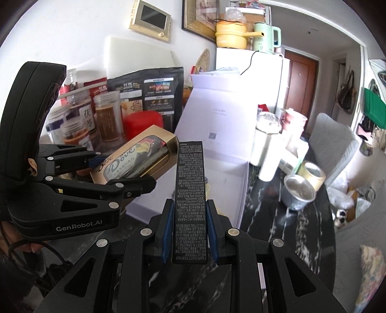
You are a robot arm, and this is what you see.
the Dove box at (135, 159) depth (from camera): 13.8 cm.
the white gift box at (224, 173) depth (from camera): 40.1 cm.
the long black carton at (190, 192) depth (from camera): 11.8 cm.
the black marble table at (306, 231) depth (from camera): 23.8 cm.
